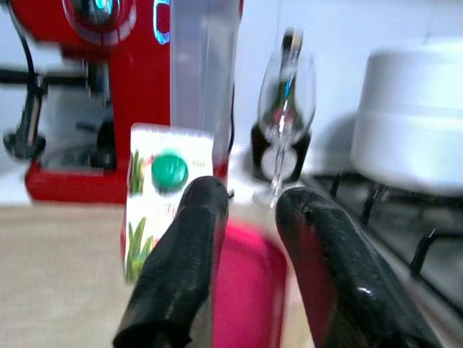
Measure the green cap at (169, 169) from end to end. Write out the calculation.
Physical span: about 2.8 cm
Opposite edges: (169, 154), (169, 191)
Apparent span = 191 - 154 = 37 px
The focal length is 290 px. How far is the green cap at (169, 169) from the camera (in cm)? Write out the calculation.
Distance from the camera = focal length * physical span / apparent span = 290 * 2.8 / 37 = 21.9 cm
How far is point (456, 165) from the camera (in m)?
0.334
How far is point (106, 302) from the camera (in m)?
0.204
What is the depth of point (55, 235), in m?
0.286
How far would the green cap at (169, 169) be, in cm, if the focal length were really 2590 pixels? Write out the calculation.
Distance from the camera = focal length * physical span / apparent span = 2590 * 2.8 / 37 = 196.0 cm
